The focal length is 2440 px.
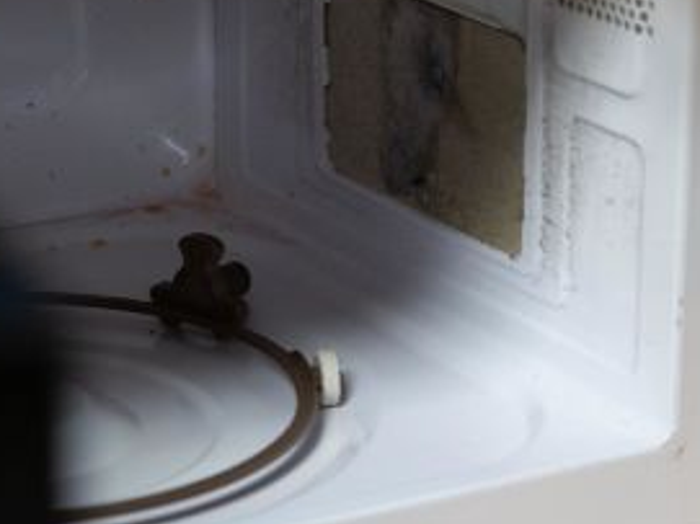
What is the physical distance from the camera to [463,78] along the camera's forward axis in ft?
3.47

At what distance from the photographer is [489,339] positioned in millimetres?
1053

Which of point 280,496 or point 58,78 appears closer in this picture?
point 280,496

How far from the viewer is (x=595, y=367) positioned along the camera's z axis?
1.00 metres

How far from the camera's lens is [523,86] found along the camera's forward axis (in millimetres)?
1018

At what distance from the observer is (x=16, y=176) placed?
1.25 metres

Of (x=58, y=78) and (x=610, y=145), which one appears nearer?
(x=610, y=145)

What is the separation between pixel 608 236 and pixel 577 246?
0.02m

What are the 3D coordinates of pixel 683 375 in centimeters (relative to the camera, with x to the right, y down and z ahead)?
(13, 4, 95)

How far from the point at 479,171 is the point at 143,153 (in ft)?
0.85

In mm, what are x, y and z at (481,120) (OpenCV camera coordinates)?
(57, -61, 1053)

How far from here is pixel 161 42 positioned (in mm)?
1260

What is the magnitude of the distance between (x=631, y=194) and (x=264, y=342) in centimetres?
20

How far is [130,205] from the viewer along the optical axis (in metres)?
1.26

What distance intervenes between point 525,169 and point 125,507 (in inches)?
9.4

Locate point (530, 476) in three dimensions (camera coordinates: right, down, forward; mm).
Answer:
(69, 82, 928)

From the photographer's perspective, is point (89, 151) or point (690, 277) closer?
point (690, 277)

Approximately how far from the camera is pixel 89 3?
1.24 meters

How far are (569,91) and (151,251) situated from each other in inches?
11.9

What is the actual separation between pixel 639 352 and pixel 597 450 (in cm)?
4

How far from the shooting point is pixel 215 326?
43.0 inches
